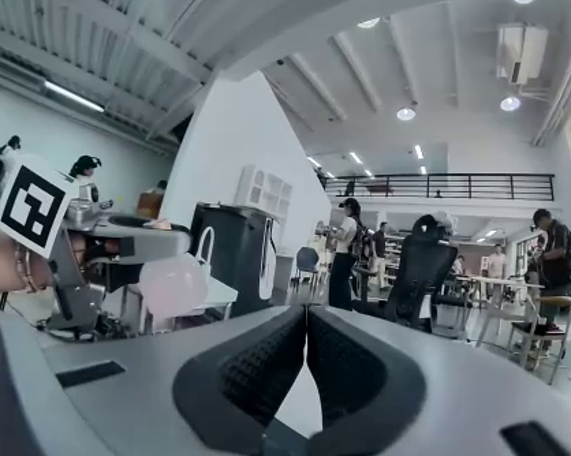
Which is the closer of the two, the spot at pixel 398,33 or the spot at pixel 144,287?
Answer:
the spot at pixel 144,287
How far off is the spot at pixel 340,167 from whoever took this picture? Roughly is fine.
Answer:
8.4 m
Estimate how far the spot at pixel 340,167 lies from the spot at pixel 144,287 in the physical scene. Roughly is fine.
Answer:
9.0 m
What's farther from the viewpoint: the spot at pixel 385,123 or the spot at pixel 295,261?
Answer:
the spot at pixel 385,123
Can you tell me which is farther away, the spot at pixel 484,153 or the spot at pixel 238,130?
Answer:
the spot at pixel 484,153
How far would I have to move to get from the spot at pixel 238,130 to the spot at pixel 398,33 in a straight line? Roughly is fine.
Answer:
4.6 m
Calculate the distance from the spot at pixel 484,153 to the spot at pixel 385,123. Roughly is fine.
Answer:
3.5 m
